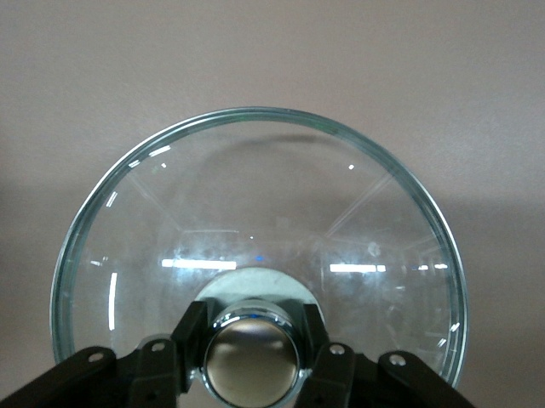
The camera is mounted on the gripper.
Is the lid at (255, 195) more than 17 cm from where the picture was taken? Yes or no?
Answer: yes
Of the spot at (378, 148) and the spot at (116, 337), which one is farther from the camera?
Answer: spot at (116, 337)
At what distance from the camera does the spot at (93, 184) appear, in centimeters?
Answer: 27
Compute the depth of the spot at (323, 37) in camera coordinates. In centimeters, please.
Answer: 25
The spot at (50, 34) — depth, in centimeters?
Answer: 25
